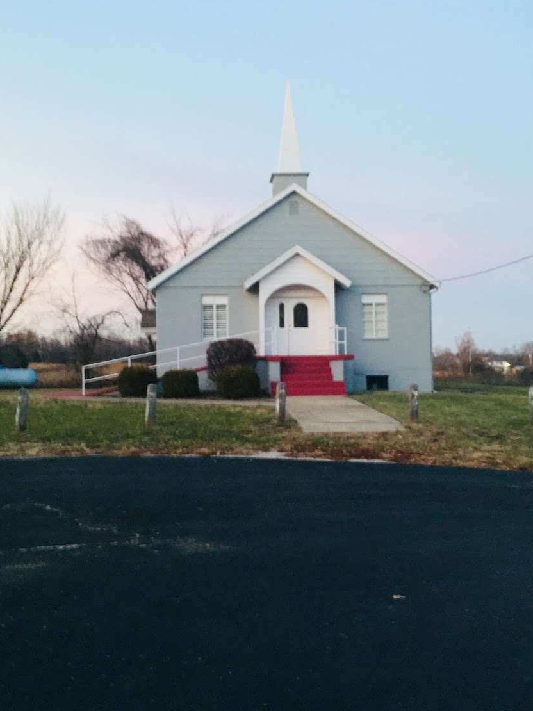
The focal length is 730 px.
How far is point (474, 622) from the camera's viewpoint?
4710mm

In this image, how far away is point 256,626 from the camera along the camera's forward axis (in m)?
4.61

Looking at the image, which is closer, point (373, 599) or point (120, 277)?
point (373, 599)

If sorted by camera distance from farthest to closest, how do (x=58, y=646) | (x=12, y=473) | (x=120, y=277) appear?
1. (x=120, y=277)
2. (x=12, y=473)
3. (x=58, y=646)

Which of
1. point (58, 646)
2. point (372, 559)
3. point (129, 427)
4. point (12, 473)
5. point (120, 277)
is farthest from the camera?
point (120, 277)

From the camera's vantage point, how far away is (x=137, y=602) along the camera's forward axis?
198 inches

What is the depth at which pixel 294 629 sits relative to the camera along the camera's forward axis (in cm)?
455

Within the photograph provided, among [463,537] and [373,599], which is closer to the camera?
[373,599]

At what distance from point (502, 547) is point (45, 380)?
29.5 metres

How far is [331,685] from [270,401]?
55.9 feet

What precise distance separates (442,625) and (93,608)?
2.31m

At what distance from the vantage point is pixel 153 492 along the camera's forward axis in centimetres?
899

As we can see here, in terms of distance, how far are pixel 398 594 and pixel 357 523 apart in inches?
86.5

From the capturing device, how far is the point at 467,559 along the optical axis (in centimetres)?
615

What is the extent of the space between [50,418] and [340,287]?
12.2 metres

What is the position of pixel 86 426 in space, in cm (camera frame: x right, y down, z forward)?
(-372, 147, 1516)

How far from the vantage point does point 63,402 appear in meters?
20.8

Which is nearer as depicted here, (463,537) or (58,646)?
(58,646)

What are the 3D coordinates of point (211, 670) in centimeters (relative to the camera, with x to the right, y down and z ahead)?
(-30, 171, 398)

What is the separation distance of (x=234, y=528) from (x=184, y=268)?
18.9m

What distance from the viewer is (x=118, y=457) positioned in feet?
40.0

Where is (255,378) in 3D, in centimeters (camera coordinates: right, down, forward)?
(-33, 67, 2164)

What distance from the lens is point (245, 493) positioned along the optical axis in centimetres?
897
